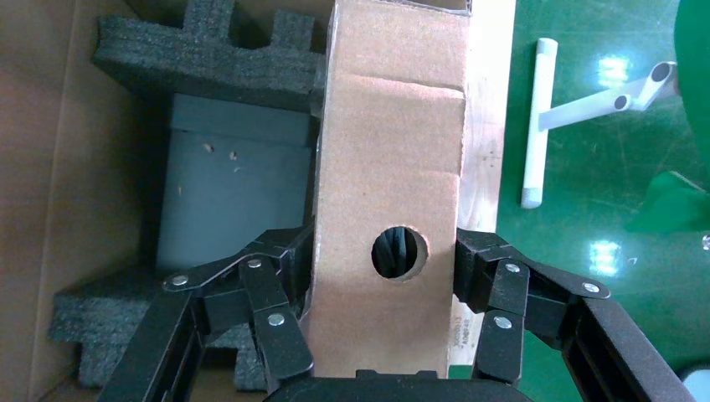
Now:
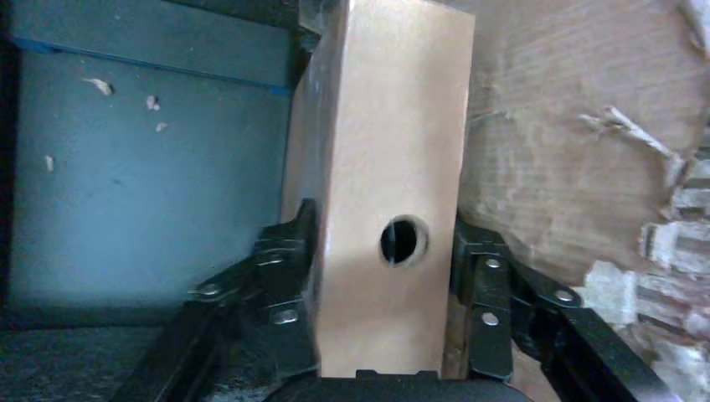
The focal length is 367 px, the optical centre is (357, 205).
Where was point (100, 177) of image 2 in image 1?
[204, 197]
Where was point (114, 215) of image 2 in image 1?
[210, 218]
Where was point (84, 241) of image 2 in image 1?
[194, 232]
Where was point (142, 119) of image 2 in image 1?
[227, 165]
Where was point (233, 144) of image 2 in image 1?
[276, 178]
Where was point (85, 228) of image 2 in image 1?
[195, 225]
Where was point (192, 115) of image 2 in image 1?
[253, 163]
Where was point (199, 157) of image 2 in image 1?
[257, 186]
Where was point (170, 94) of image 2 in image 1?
[242, 151]
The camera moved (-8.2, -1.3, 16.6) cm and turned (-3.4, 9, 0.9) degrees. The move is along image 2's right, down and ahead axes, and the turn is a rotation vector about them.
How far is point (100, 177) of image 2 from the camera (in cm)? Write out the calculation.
In image 1: (204, 197)
Lens distortion: small
Without the rotation = (204, 197) rotated by (3.4, -9, -0.9) degrees = (130, 177)
Disparity in x = 130 - 100 = 30 px
Pixels from centre = 130 - 357 = -227 px
Depth = (focal length * move right - pixels from centre * move ahead) / disparity = (367 * (-8.2) - (-227) * 16.6) / 30 = (-3009.4 - (-3768.2)) / 30 = 758.8 / 30 = 25.3 cm
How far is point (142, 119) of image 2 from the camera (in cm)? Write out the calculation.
In image 1: (227, 165)
Lens distortion: small
Without the rotation = (227, 165) rotated by (3.4, -9, -0.9) degrees = (155, 142)
Disparity in y = 142 - 119 = 23 px
Pixels from centre = 142 - 205 = -63 px
Depth = (focal length * move down - pixels from centre * move ahead) / disparity = (367 * (-1.3) - (-63) * 16.6) / 23 = (-477.1 - (-1045.8)) / 23 = 568.7 / 23 = 24.7 cm
